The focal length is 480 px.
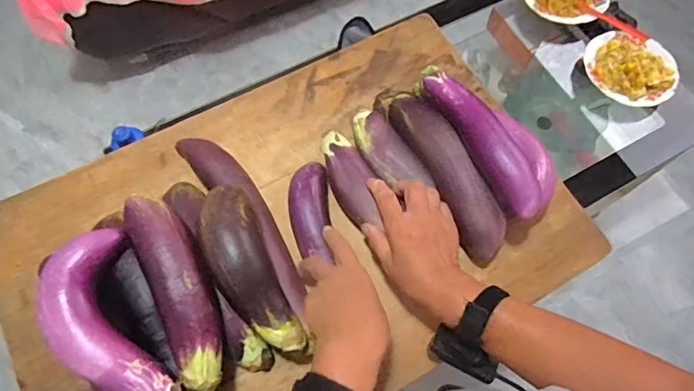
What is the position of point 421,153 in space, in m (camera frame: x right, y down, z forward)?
(0.090, -0.051, 0.577)

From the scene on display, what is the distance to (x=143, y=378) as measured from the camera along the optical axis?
446 mm

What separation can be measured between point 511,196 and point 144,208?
15.21 inches

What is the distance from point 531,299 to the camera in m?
0.536

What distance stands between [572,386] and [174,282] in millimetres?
367

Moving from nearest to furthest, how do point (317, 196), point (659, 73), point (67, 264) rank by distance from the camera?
point (67, 264), point (317, 196), point (659, 73)

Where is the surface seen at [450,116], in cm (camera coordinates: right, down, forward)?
(12.1, -9.2, 55.8)

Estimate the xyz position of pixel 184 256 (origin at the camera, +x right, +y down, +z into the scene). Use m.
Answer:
(-0.162, 0.060, 0.473)

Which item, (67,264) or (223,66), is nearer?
(67,264)

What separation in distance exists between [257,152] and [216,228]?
0.175 m

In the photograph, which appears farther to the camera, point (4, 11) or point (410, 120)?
point (4, 11)

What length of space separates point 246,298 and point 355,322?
115 mm

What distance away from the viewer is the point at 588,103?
1.131 metres

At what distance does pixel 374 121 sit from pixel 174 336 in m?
0.327

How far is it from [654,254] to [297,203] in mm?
1209

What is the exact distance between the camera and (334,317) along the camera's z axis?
17.05 inches

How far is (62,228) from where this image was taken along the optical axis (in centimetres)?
59.3

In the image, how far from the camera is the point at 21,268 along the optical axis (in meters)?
0.570

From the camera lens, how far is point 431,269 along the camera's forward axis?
0.483 meters

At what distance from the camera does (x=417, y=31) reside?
686mm

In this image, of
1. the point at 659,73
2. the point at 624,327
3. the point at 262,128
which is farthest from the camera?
the point at 624,327

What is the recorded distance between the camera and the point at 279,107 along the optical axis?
0.650 meters

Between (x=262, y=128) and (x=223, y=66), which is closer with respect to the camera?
(x=262, y=128)
